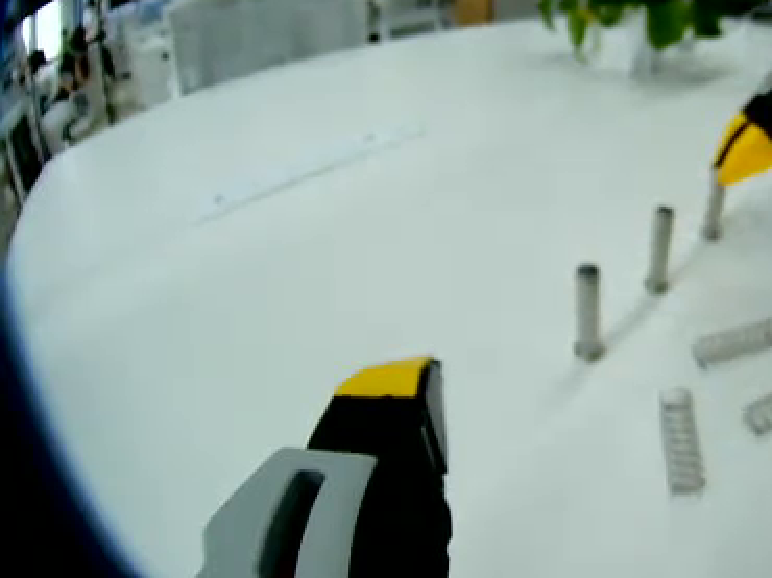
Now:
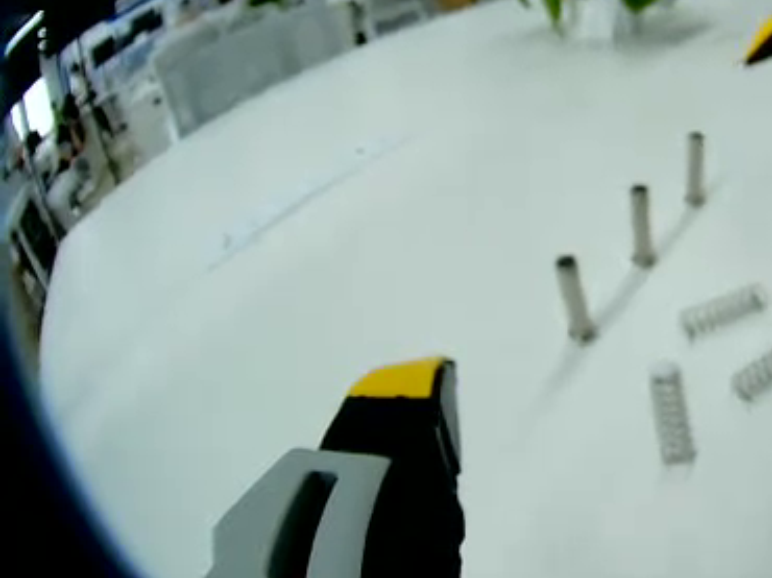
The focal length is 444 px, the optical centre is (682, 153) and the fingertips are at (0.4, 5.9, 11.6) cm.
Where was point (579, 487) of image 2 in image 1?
[578, 506]
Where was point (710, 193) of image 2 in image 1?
[726, 229]
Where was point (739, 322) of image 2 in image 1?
[752, 356]
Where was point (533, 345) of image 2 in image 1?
[538, 354]
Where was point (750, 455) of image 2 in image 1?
[759, 489]
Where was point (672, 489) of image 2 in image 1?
[679, 517]
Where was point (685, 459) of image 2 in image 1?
[693, 488]
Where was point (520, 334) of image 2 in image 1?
[525, 341]
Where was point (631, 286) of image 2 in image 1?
[641, 310]
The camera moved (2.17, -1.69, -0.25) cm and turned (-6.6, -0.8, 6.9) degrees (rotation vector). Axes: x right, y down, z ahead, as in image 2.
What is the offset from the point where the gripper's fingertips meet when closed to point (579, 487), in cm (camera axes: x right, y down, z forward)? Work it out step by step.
In image 1: (578, 506)
Lens distortion: too large to triangulate
Estimated depth: about 15.3 cm
Right of the camera: about -4.6 cm
Down from the camera: about 14.9 cm
From the fingertips = (right, down, depth) - fingertips = (-4.6, 14.9, 15.3) - (0.4, 5.9, 11.6) = (-5.0, 9.0, 3.7) cm
If I closed now, would that point be between the fingertips? no
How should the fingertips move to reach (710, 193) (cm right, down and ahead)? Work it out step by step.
In image 1: (726, 229)
Lens distortion: small
Without the rotation = (726, 229) rotated by (6.6, 0.8, -6.9) degrees = (737, 171)
Shift in x = 737 - 710 = 27 px
Pixels from centre = 737 - 682 = 55 px
Depth = (focal length * move right - pixels from centre * move ahead) / shift = (444 * 2.17 - 55 * (-0.25)) / 27 = (963.48 - (-13.75)) / 27 = 977.23 / 27 = 36.2 cm
Right of the camera = (x - centre x) * depth / focal length = (710 - 682) * 36.2 / 444 = 2.3 cm
Down from the camera = (y - centre y) * depth / focal length = (193 - 153) * 36.2 / 444 = 3.3 cm
From the fingertips = (right, down, depth) - fingertips = (2.3, 3.3, 36.2) - (0.4, 5.9, 11.6) = (1.9, -2.6, 24.6) cm
If I closed now, would that point be between the fingertips? no
